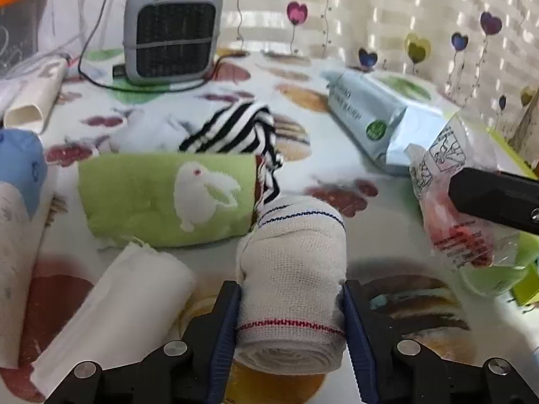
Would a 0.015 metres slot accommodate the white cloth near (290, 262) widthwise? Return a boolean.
False

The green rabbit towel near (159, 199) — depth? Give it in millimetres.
Around 163 millimetres

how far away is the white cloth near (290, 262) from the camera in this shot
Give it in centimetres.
Around 11.3 centimetres

